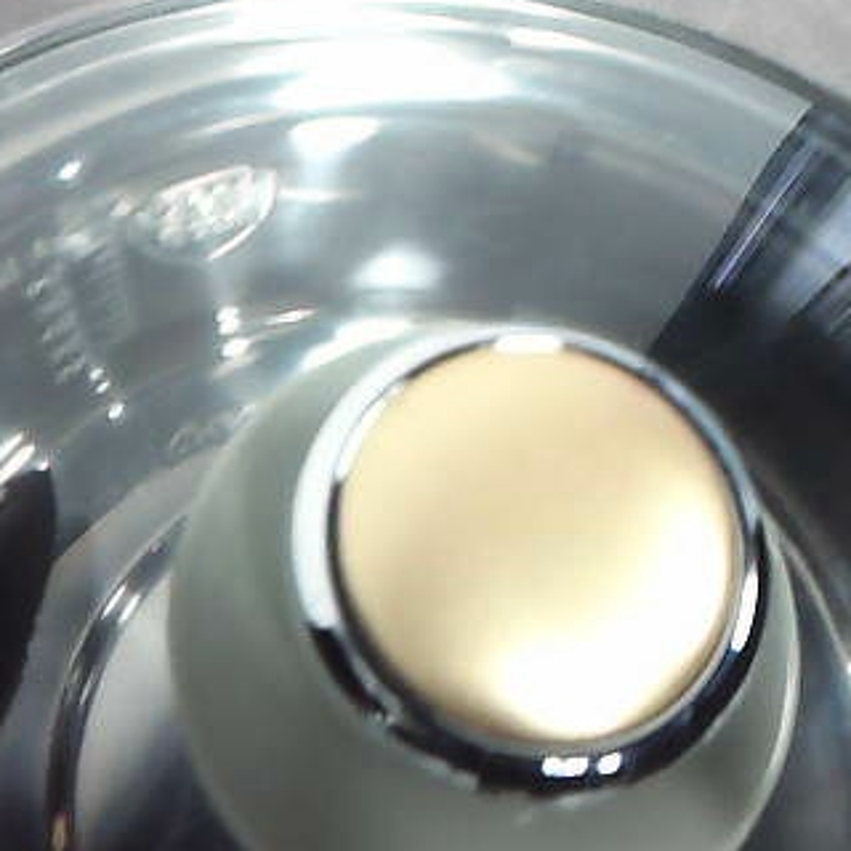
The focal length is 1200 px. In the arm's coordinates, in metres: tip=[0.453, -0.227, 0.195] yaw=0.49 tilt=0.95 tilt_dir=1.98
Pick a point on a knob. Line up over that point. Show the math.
Knob: at (538, 551)
Spot straight below the gripper: (465, 503)
Gap right in the image ~ 0.006 m
Gap up in the image ~ -0.011 m
Image right, in the arm's axes = (cos(yaw), sin(yaw)) = (cos(0.49), sin(0.49)) = (0.882, 0.471)
Image up, in the arm's axes = (-sin(yaw), cos(yaw)) = (-0.471, 0.882)
Move = gap right * image right + gap up * image up = 0.006 * (0.882, 0.471) + (-0.011) * (-0.471, 0.882) = (0.010, -0.007) m
Target = tip + move = (0.453, -0.227) + (0.010, -0.007) = (0.463, -0.234) m
Length of the move = sqrt(0.010**2 + (-0.007)**2) = 0.012 m
Lined up already (within 0.02 m)? 0.012 < 0.02, so yes
